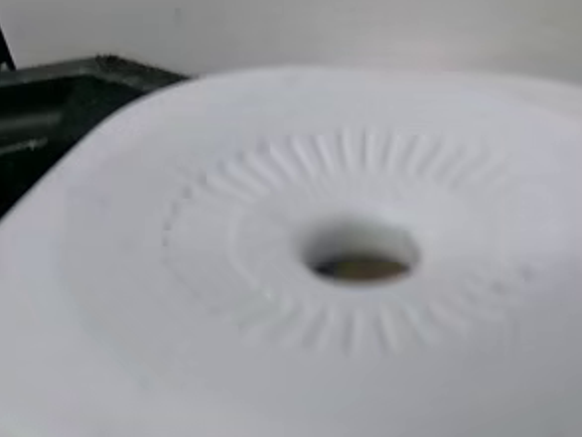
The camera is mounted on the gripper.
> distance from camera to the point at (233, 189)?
7.1 centimetres.
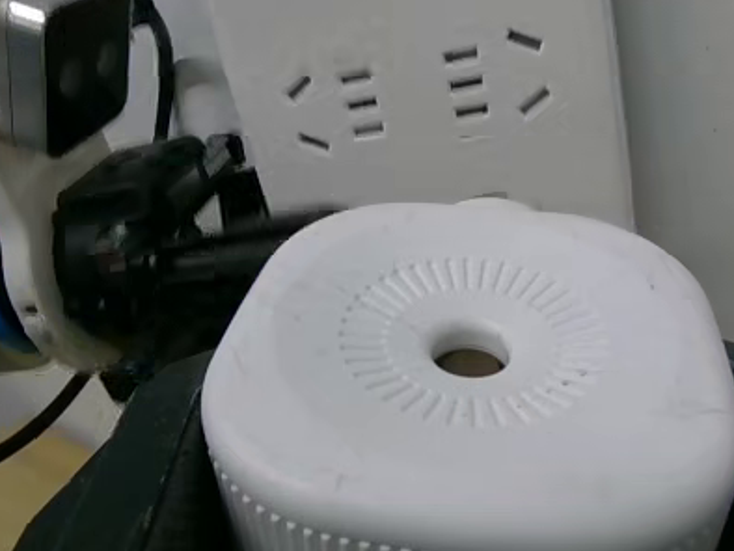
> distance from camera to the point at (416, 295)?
8.8 centimetres.
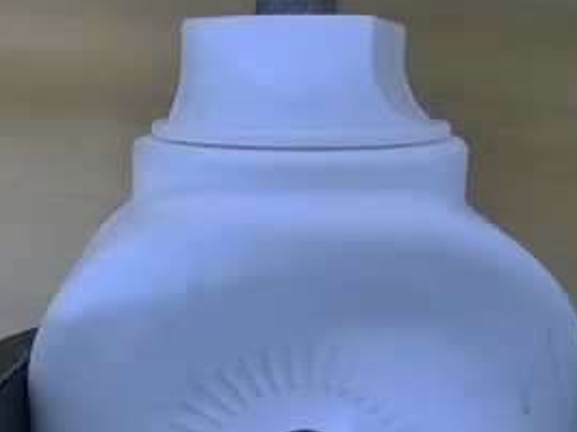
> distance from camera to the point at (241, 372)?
8.0 centimetres.
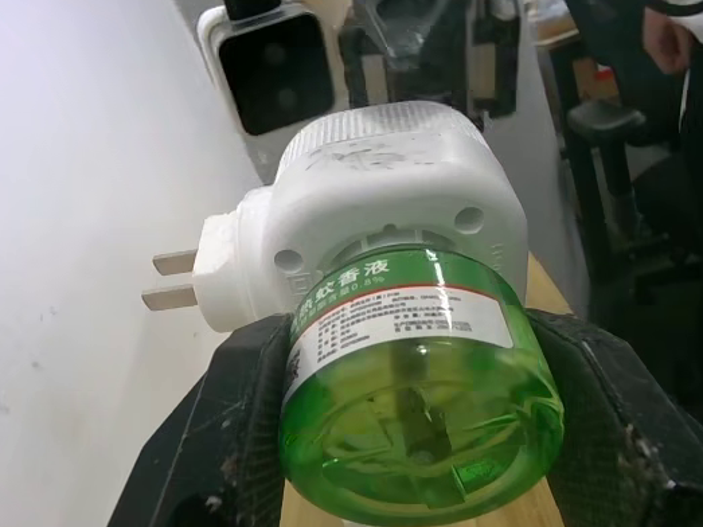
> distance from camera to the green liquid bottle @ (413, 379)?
6.6 centimetres.
